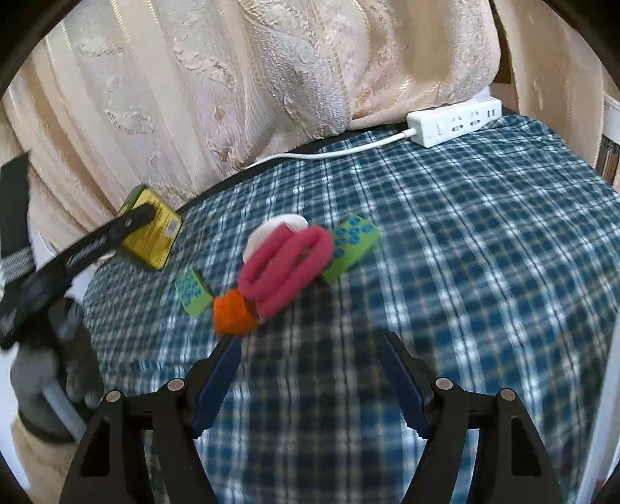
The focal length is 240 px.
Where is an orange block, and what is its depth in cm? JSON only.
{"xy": [233, 314], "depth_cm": 17.9}
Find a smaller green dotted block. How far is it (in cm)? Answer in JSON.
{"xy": [193, 293], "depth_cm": 22.4}
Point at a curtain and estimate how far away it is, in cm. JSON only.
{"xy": [233, 78], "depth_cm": 25.5}
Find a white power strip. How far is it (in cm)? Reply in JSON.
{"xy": [455, 122], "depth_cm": 22.7}
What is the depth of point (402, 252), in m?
0.17
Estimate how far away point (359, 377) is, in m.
0.13
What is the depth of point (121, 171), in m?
0.34
